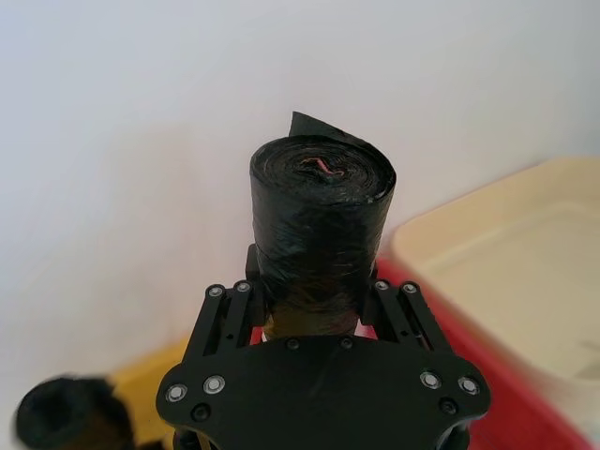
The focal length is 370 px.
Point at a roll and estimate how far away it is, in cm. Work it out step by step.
Position in the image: (323, 185)
Endpoints: (253, 227), (384, 219)
Size in pixels = √((384 − 253)² + (227 − 219)²) = 131 px
Physical size ≈ 4.9 cm
Distance from the camera = focal length × physical size / size in pixels = 370 × 4.9 / 131 = 13.8 cm
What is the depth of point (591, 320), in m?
0.414
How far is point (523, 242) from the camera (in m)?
0.539
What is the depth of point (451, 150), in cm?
46.4
